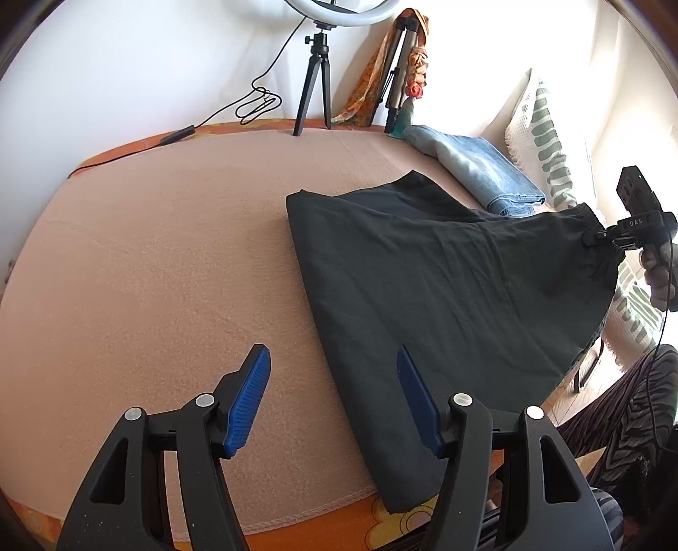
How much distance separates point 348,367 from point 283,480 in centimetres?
7.8

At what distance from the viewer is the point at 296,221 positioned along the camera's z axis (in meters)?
0.217

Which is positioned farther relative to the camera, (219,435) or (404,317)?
(404,317)

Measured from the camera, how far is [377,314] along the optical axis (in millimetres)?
176

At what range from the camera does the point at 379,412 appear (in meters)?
0.133

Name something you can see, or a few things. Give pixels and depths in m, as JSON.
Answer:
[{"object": "bed", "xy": [161, 263], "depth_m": 0.189}, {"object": "black pants", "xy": [428, 271], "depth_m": 0.207}]

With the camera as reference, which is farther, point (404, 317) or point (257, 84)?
point (257, 84)

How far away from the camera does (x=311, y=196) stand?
23.1cm

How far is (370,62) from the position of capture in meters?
0.413

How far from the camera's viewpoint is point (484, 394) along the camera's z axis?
5.83 inches

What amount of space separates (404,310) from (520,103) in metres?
0.936

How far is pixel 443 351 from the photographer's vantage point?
0.543ft

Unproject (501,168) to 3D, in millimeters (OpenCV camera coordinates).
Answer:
(364, -247, 440)

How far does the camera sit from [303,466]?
11.7cm

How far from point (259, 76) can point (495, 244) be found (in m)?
0.509

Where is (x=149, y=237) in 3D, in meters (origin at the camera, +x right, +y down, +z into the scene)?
(-0.181, -0.043, 0.205)

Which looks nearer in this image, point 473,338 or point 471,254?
point 473,338

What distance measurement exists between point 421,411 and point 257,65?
57.8cm
